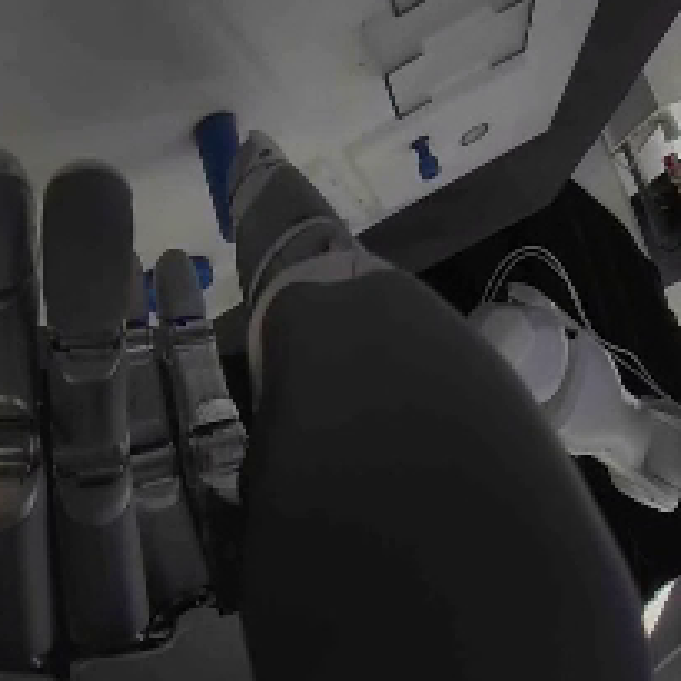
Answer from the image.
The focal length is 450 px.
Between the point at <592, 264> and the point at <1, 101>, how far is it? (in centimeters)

171.7 cm

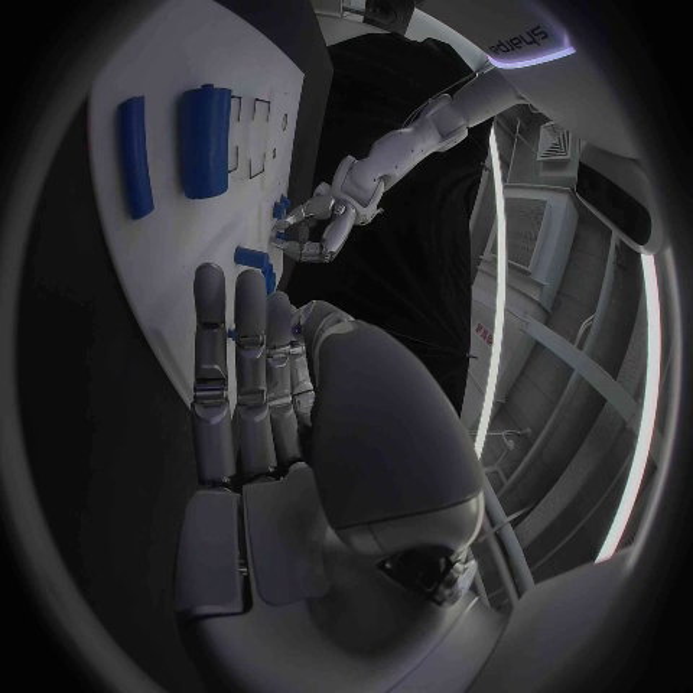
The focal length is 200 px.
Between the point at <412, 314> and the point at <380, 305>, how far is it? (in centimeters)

18.6 cm

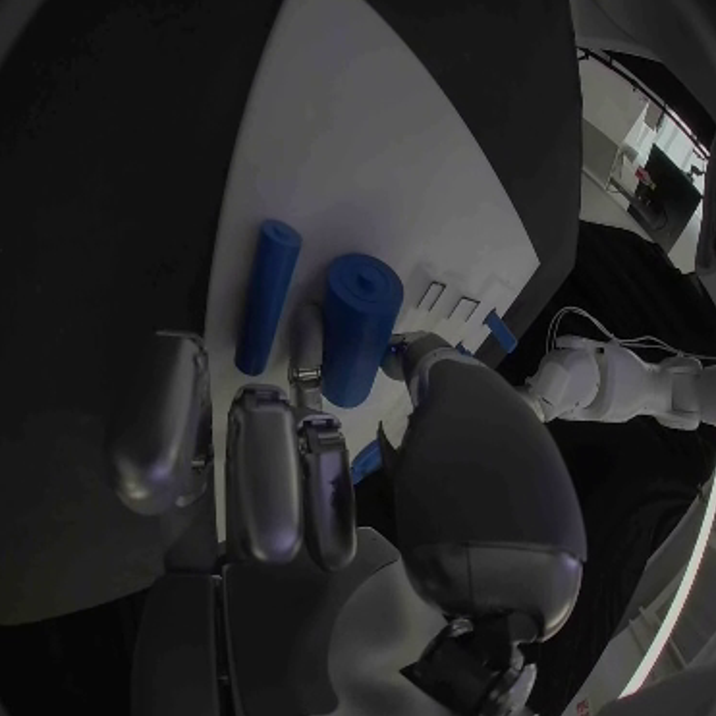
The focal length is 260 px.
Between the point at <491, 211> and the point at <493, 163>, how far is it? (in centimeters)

3.4 cm

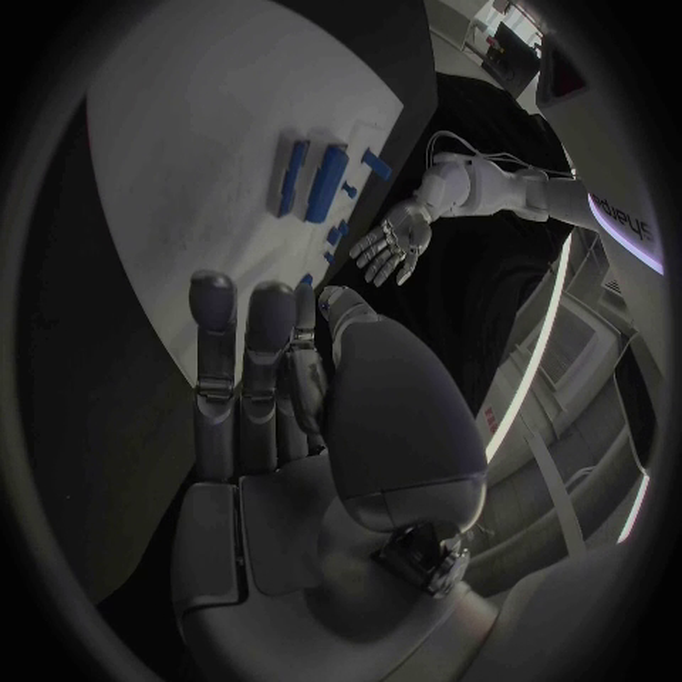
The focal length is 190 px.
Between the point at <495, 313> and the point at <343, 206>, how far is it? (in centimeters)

126.9 cm

